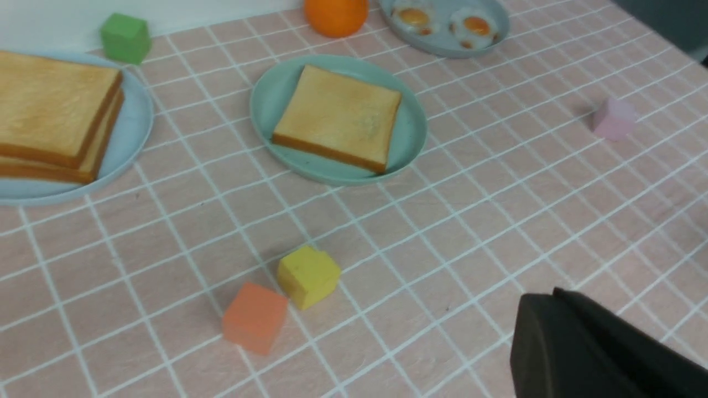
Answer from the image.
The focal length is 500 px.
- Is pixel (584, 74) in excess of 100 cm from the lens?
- no
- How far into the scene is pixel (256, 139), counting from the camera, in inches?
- roughly 20 in
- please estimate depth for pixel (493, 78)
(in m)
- roughly 0.68 m
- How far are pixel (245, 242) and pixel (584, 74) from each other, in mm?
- roughly 568 mm
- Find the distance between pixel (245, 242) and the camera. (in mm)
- roughly 437 mm
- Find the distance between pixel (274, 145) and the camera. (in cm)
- roughly 51 cm
